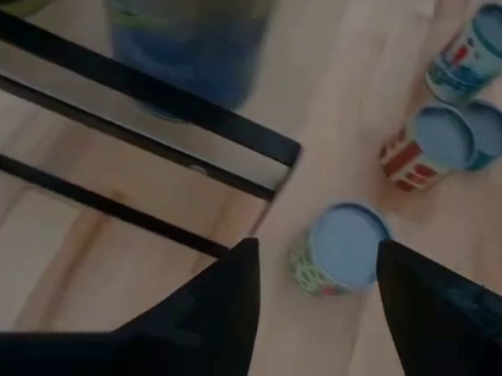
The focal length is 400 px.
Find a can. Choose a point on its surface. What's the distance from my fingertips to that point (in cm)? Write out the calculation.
Where the fingertips would meet: pixel (326, 261), depth ~ 11.0 cm
Can: pixel (491, 43), depth ~ 36.6 cm
Ahead = object depth - fingertip depth = 36.6 - 11.0 = 25.6 cm
Right of the fingertips ~ 17.8 cm
Down from the fingertips ~ -15.8 cm
Distance = sqrt(ahead**2 + right**2 + down**2) = sqrt(25.6**2 + 17.8**2 + (-15.8)**2) = 35.0 cm
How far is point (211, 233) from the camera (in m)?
0.312
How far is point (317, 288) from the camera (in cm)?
29.5
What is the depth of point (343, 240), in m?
0.284
